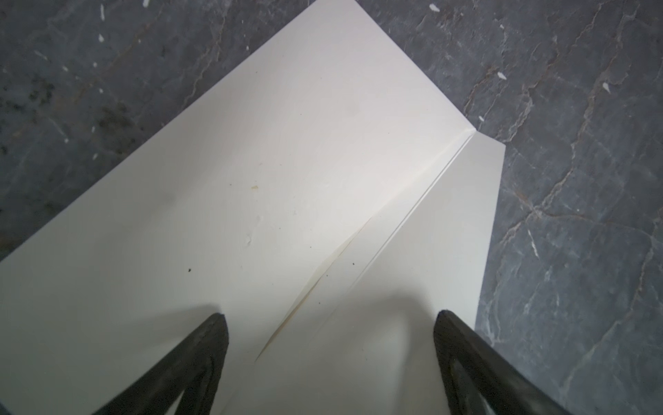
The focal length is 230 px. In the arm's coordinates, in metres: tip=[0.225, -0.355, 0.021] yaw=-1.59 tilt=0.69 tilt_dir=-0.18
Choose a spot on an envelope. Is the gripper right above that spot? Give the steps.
Envelope: at (287, 144)
Where the gripper would land: (326, 323)
Gap right in the image ≈ -0.019 m
Gap up in the image ≈ 0.077 m
Image right, in the arm's axes = (cos(yaw), sin(yaw)) = (cos(-1.59), sin(-1.59)) = (-0.019, -1.000)
Image up, in the arm's axes = (-sin(yaw), cos(yaw)) = (1.000, -0.019)
Move = gap right × image right + gap up × image up = -0.019 × (-0.019, -1.000) + 0.077 × (1.000, -0.019) = (0.077, 0.018) m
New position = tip + move = (0.225, -0.355) + (0.077, 0.018) = (0.302, -0.337) m
Distance to move = √(0.077² + 0.018²) = 0.079 m
Lined up (within 0.02 m)? 0.079 ≥ 0.02, so no
